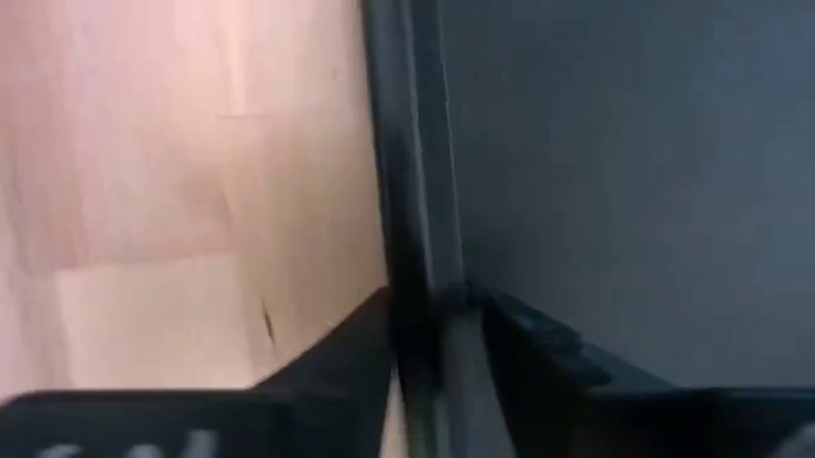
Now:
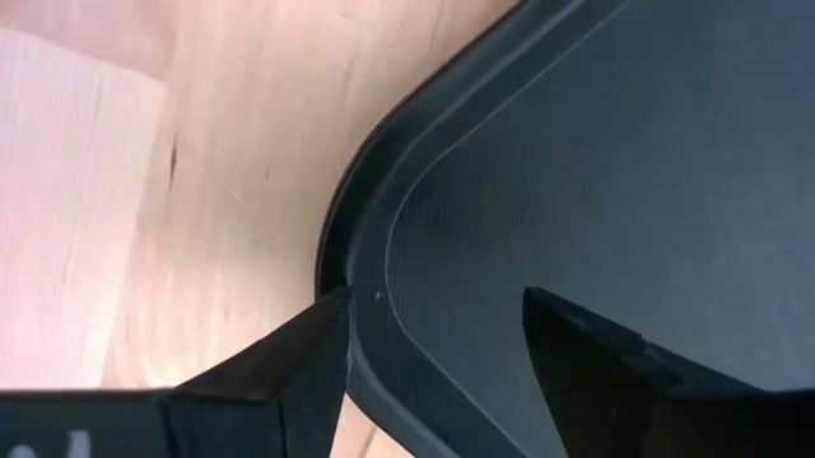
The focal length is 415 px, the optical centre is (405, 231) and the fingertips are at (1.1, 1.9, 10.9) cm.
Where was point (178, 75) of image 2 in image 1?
[240, 238]
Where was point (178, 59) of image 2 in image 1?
[234, 223]
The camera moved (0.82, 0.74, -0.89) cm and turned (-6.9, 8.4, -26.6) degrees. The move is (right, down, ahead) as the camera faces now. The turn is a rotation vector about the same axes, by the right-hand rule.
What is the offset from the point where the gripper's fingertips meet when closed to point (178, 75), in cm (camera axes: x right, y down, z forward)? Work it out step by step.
Match in image 1: (240, 238)
Lens distortion: small
Without the rotation = (240, 238) rotated by (6.9, -8.4, 26.6) degrees = (191, 92)
Parallax in y = 92 − 75 = 17 px
Pixels from centre = 92 − 231 = -139 px
Depth = (focal length × move down − pixels from centre × move ahead) / parallax = (415 × 0.74 − (-139) × (-0.89)) / 17 = (307.1 − 123.71) / 17 = 183.39 / 17 = 10.8 cm
Right of the camera = (x − centre x) × depth / focal length = (178 − 405) × 10.8 / 415 = -5.9 cm
Down from the camera = (y − centre y) × depth / focal length = (75 − 231) × 10.8 / 415 = -4.1 cm
From the fingertips = (right, down, depth) − fingertips = (-5.9, -4.1, 10.8) − (1.1, 1.9, 10.9) = (-7.0, -6.0, -0.1) cm
Is that point where the fingertips would close? no
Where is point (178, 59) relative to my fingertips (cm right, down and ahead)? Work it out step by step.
Match in image 1: (234, 223)
Lens distortion: small, but the shift is too small to rely on once the turn is undone
Depth ≈ 10.1 cm
Right of the camera = (x − centre x) × depth / focal length = (178 − 405) × 10.1 / 415 = -5.5 cm
Down from the camera = (y − centre y) × depth / focal length = (59 − 231) × 10.1 / 415 = -4.2 cm
From the fingertips = (right, down, depth) − fingertips = (-5.5, -4.2, 10.1) − (1.1, 1.9, 10.9) = (-6.6, -6.1, -0.8) cm
Is that point where the fingertips would close? no
